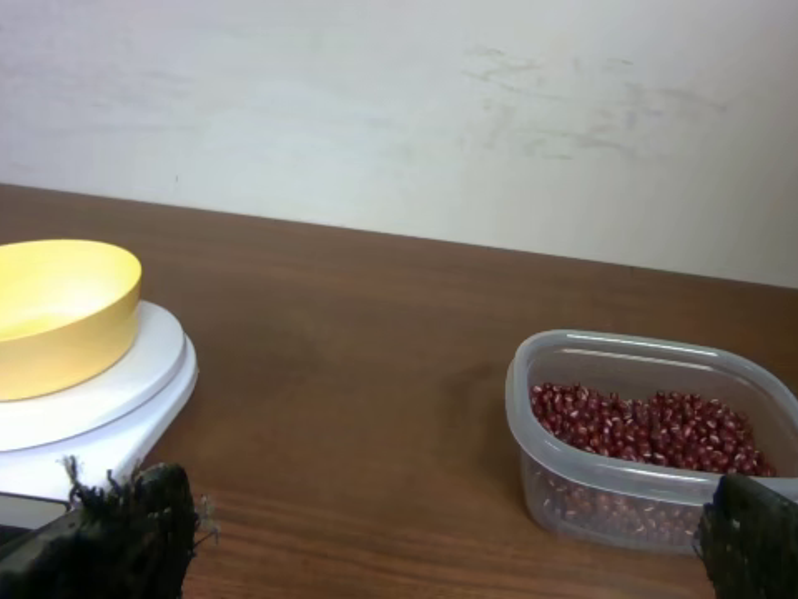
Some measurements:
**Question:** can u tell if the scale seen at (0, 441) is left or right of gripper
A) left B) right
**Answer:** A)

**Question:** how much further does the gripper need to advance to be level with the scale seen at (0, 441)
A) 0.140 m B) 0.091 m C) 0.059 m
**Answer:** A)

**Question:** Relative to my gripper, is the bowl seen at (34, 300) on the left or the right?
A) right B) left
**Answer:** B)

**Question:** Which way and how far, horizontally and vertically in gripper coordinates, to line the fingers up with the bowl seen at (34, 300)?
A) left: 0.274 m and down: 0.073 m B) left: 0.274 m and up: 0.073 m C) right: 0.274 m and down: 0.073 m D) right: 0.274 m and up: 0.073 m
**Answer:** A)

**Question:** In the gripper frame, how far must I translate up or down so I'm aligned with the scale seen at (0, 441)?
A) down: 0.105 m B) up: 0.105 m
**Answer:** A)

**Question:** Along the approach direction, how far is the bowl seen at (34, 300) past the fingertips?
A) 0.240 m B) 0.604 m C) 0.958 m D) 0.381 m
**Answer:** A)

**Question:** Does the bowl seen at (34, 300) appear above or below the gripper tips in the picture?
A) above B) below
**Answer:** A)

